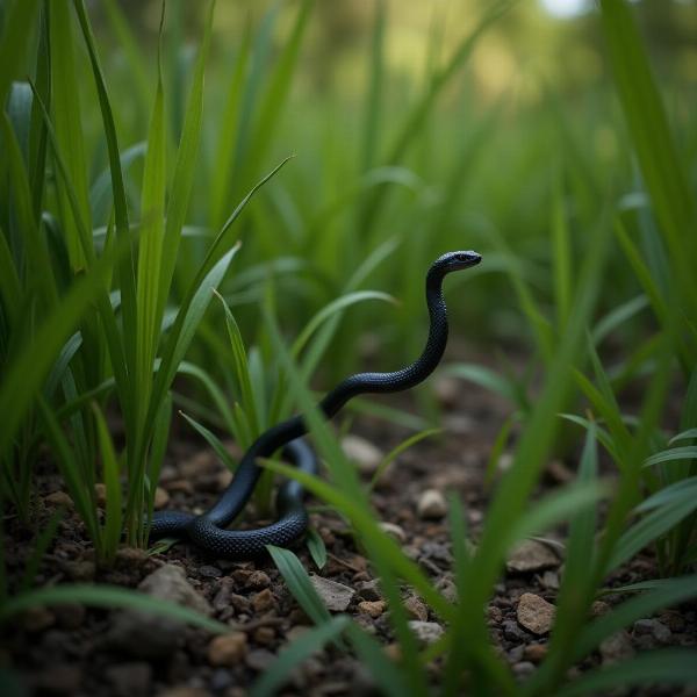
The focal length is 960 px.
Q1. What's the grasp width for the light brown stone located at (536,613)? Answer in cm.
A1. 1.7 cm

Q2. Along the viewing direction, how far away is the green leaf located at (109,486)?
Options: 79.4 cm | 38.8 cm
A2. 38.8 cm

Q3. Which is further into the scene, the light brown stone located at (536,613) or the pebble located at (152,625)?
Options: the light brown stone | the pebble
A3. the light brown stone

